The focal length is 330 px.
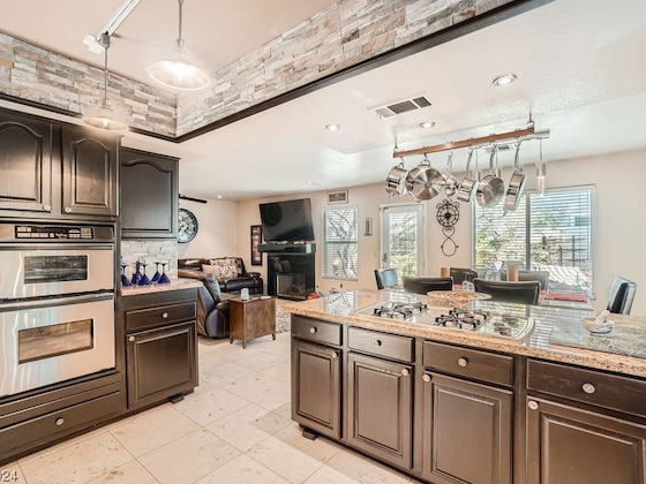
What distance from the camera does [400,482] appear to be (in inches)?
75.7

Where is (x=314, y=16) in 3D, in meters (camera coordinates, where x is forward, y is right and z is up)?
(1.90, -0.05, 1.31)

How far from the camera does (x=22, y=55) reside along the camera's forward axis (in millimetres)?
2079

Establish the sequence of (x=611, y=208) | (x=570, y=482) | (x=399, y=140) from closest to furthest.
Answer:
1. (x=570, y=482)
2. (x=399, y=140)
3. (x=611, y=208)

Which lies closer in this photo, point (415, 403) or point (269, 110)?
point (415, 403)

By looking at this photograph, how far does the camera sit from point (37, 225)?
7.20 feet

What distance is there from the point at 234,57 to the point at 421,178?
1.73 metres

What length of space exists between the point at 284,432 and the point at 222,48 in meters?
2.75

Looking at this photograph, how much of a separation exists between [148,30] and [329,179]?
4251 mm

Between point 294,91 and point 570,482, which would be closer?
point 570,482

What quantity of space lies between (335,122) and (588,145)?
3.50m

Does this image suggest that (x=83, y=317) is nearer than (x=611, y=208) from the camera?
Yes

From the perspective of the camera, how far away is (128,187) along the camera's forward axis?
281 centimetres

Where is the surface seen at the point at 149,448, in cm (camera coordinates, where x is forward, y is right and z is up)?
(223, -118, -141)

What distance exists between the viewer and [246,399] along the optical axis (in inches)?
117

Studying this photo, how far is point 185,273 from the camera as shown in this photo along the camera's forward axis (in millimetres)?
6292

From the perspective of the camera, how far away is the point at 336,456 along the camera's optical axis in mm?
2153

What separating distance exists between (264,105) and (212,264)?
20.8ft

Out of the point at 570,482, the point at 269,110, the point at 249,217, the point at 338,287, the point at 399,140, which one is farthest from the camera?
the point at 249,217

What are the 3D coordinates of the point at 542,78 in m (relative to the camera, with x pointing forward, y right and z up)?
(1.82, 1.21, 0.90)

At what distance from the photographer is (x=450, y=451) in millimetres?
1744

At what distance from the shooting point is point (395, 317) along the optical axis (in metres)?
2.01

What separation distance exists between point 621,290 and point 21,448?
15.4 feet
